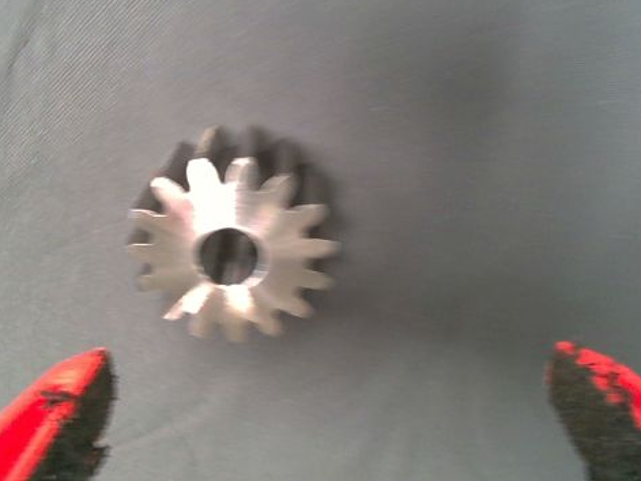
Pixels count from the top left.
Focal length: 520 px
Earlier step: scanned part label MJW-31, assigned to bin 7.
Let me know the depth of the spot at x=233, y=252. Use a full sentence.
Looking through the camera, the spot at x=233, y=252 is about 144 millimeters away.
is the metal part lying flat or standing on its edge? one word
Flat
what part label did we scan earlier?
The scanned part label was MJW-31.
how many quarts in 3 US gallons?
12 quarts
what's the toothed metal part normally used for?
It meshes with other toothed parts to transmit rotation and torque.
How far is the spot at x=233, y=252 to the surface at x=310, y=454? Use a full sentence.
Measured point to point, the spot at x=233, y=252 and the surface at x=310, y=454 are 96 millimeters apart.
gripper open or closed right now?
The gripper is open.
